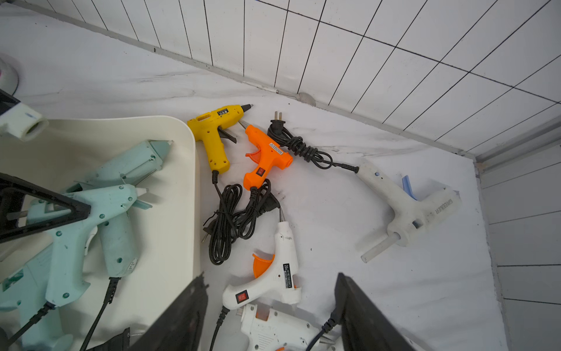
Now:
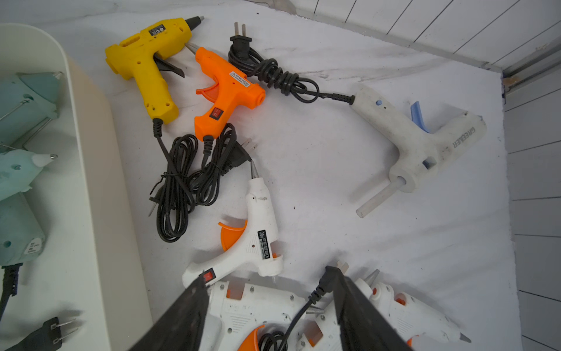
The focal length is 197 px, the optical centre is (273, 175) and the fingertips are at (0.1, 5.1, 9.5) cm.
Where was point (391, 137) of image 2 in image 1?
[388, 200]
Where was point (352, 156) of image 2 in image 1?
[357, 212]
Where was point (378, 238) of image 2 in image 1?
[380, 284]
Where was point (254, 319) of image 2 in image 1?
[277, 339]
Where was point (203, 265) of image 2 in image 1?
[239, 287]
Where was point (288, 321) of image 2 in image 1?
[304, 345]
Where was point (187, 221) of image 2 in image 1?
[230, 249]
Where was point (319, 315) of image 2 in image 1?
[330, 346]
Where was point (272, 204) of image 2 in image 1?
[294, 244]
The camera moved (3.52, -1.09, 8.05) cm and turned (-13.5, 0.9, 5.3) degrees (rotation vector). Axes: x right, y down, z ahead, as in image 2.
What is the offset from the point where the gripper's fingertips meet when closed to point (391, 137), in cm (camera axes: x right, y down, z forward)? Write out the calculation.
Same point in image 1: (388, 200)
Lens distortion: small
Without the rotation = (388, 200) rotated by (13.5, -0.9, -5.3) degrees = (384, 143)
Disparity in x = 384 − 391 = -7 px, too small to triangulate
Depth by eye ≈ 26.9 cm
Right of the camera ≈ 16.3 cm
Down from the camera ≈ -4.9 cm
From the fingertips = (right, down, depth) − fingertips = (16.3, -4.9, 26.9) − (0.1, 5.1, 9.5) = (16.2, -10.0, 17.4) cm
Would the fingertips close on that exact spot? no
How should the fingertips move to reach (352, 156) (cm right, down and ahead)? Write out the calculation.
Same point in image 1: (357, 212)
Lens distortion: small
Without the rotation = (357, 212) rotated by (13.5, -0.9, -5.3) degrees = (353, 158)
Disparity in y = 158 − 156 = 2 px, too small to triangulate
Depth by eye ≈ 27.6 cm
Right of the camera ≈ 11.1 cm
Down from the camera ≈ -2.5 cm
From the fingertips = (right, down, depth) − fingertips = (11.1, -2.5, 27.6) − (0.1, 5.1, 9.5) = (11.0, -7.6, 18.1) cm
Would the fingertips close on that exact spot? no
